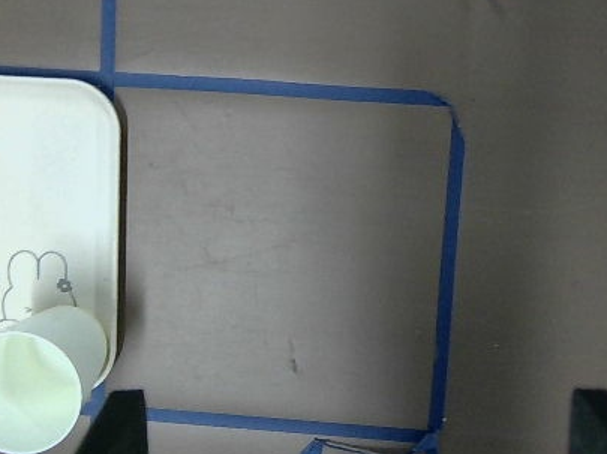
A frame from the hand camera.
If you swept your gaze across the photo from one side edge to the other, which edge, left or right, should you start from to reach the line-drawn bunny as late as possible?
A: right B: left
A
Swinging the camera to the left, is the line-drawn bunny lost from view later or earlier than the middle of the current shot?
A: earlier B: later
B
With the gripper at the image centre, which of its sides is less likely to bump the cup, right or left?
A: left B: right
B
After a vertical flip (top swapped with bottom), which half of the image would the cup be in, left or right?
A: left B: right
A
